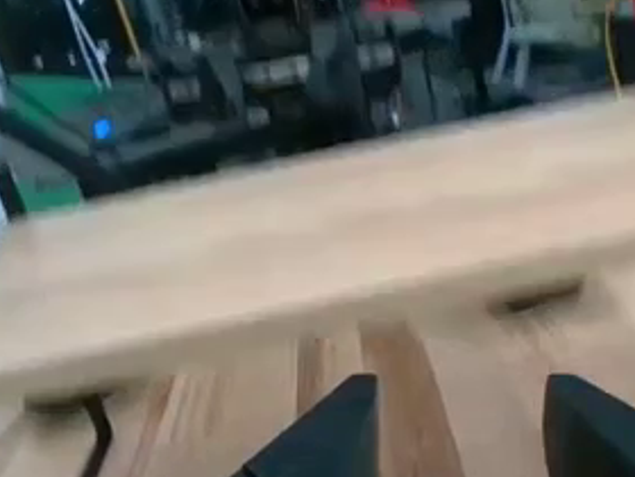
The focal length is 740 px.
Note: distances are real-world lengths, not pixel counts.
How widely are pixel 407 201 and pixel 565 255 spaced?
0.089 metres

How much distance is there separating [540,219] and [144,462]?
29.1cm

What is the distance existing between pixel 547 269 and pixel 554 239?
0.036 feet

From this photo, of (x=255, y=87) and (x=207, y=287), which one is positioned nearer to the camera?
(x=207, y=287)

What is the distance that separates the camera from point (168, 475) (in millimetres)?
417

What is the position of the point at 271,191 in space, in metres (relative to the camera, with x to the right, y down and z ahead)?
(-0.021, -0.022, 0.356)

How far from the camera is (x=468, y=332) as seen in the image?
0.481 m

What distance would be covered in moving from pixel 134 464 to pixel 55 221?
147 millimetres

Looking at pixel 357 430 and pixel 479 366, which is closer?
pixel 357 430

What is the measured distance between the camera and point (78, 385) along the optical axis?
9.33 inches

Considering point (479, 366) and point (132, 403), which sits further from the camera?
point (132, 403)

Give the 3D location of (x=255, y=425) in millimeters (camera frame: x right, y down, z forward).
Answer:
(-37, 114, 446)

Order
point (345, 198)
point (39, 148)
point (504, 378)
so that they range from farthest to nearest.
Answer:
point (39, 148)
point (504, 378)
point (345, 198)

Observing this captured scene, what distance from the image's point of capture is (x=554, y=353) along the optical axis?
43.3cm

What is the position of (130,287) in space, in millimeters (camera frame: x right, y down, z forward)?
(-68, 18, 279)

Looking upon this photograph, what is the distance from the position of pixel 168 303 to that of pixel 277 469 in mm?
189

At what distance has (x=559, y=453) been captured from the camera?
91 millimetres

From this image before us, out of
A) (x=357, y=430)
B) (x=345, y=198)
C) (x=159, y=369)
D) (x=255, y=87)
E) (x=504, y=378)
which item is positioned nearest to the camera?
(x=357, y=430)

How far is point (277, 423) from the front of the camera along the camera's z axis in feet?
1.444

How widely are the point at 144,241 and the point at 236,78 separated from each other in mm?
295

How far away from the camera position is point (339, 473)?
0.232 feet

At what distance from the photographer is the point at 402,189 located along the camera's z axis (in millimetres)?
318

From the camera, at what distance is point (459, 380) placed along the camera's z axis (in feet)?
1.404
